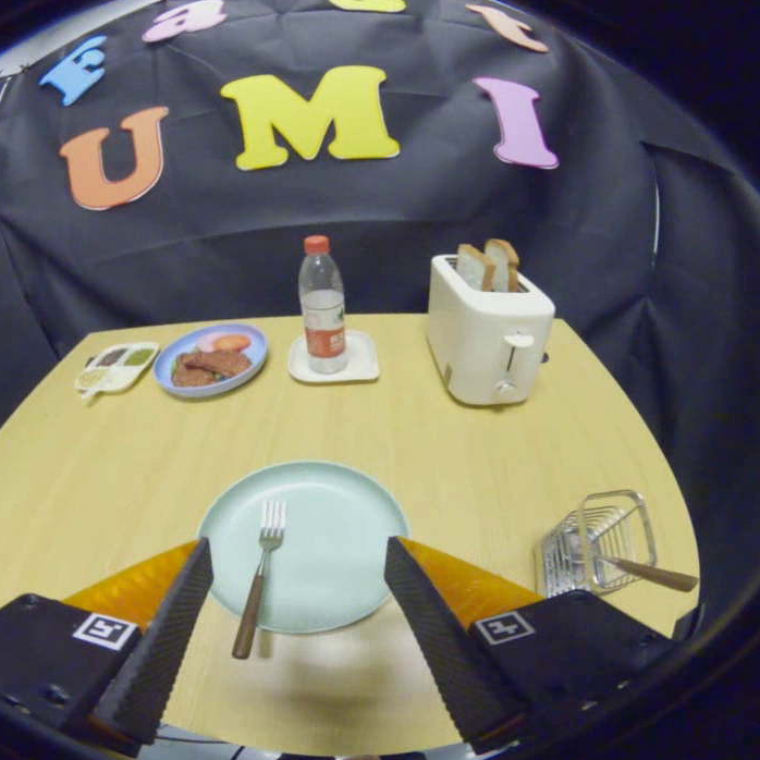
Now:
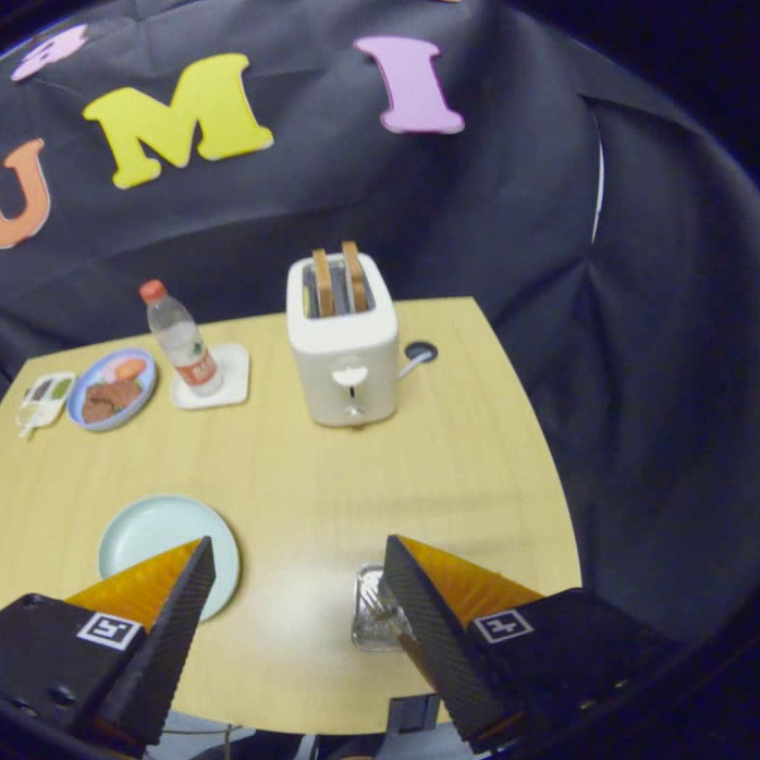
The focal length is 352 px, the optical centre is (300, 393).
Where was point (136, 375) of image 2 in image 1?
[241, 348]
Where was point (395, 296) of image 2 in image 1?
hidden
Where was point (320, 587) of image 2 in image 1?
[491, 561]
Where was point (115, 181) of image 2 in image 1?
[239, 161]
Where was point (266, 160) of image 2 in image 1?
[388, 169]
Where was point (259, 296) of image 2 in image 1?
[362, 297]
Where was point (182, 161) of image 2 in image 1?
[310, 155]
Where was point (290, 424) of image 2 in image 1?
[426, 403]
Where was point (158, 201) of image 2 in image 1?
[276, 190]
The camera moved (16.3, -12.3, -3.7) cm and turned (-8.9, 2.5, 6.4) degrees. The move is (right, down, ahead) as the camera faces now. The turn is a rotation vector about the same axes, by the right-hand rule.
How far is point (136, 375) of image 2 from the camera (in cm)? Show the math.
Same point in image 1: (241, 348)
Lens distortion: too large to triangulate
Depth by eye ≈ 60.1 cm
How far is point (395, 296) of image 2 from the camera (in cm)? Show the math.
Same point in image 1: hidden, so can't triangulate
Depth by eye ≈ 74.4 cm
